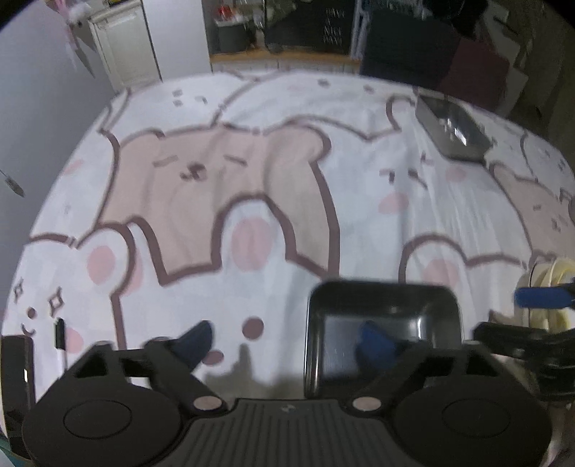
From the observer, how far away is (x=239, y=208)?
11.55 inches

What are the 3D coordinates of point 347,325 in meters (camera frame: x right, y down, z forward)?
(0.053, 0.080, 0.223)

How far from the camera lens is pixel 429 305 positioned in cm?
20.2

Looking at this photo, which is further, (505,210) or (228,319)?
(505,210)

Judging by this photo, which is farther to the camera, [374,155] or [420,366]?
[374,155]

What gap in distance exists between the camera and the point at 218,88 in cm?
44.3

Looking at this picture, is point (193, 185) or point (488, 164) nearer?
point (193, 185)

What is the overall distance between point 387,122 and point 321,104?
0.111 m

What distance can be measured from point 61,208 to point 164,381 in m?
0.399

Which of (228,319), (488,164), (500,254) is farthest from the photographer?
(488,164)

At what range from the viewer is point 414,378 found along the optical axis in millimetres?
69

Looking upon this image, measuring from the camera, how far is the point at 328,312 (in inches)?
8.92

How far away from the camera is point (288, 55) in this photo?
1.691 m

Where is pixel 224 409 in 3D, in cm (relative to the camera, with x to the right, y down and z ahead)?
(-1.6, 4.3, 5.6)

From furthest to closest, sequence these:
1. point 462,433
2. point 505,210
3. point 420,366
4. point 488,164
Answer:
point 488,164 > point 505,210 > point 420,366 > point 462,433

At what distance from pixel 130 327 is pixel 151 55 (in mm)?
2224

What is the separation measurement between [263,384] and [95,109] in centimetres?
102.5

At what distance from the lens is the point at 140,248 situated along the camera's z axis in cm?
26.6

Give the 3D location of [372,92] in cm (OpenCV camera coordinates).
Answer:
(15.9, -27.1, 44.6)

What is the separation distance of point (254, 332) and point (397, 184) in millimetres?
244

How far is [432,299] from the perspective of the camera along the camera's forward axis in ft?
0.649

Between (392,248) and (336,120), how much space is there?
0.743ft

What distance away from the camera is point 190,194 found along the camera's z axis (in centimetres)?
30.4
